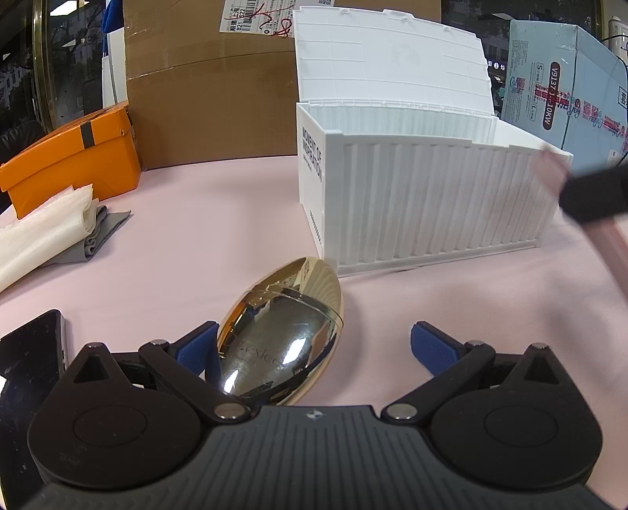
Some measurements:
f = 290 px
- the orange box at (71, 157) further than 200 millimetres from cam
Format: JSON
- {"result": true}
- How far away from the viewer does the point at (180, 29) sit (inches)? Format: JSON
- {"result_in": 10}
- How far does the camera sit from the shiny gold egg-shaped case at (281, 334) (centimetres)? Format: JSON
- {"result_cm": 12}
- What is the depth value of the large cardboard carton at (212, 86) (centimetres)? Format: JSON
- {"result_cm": 31}
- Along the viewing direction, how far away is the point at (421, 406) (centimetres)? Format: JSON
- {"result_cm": 6}
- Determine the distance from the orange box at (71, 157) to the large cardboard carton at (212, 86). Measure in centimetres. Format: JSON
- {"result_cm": 20}
